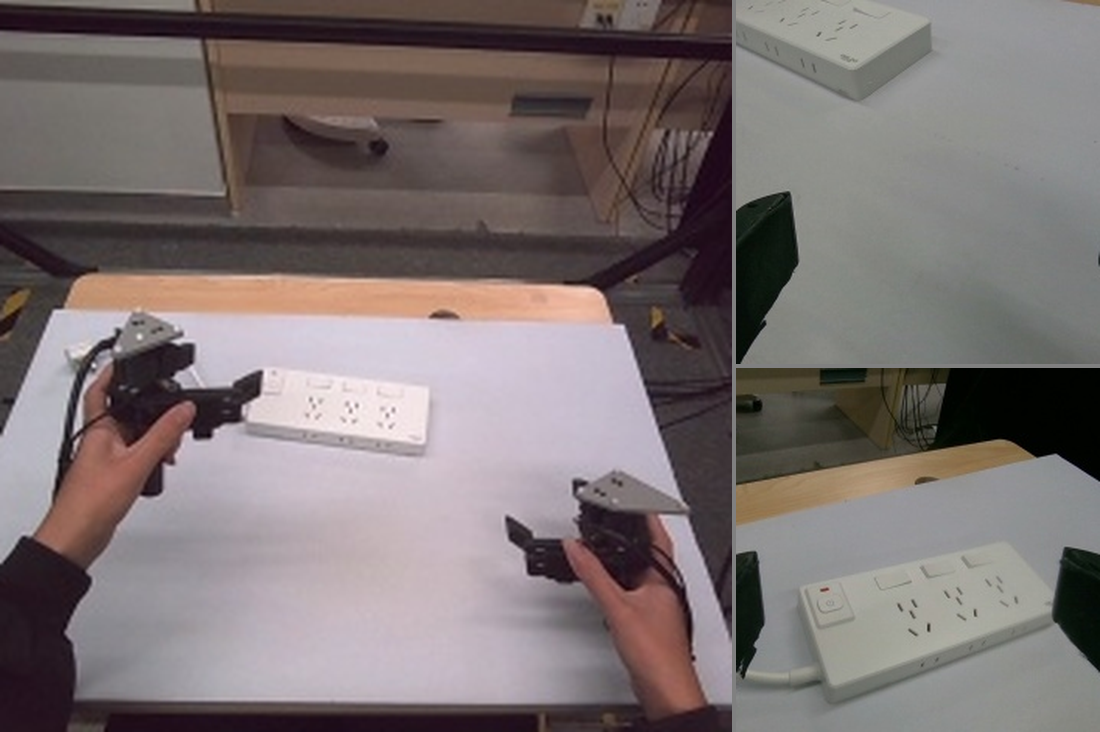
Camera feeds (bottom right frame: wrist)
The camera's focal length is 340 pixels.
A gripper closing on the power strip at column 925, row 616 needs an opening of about 3.4 inches.
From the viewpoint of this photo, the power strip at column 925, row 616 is 10.3 inches away.
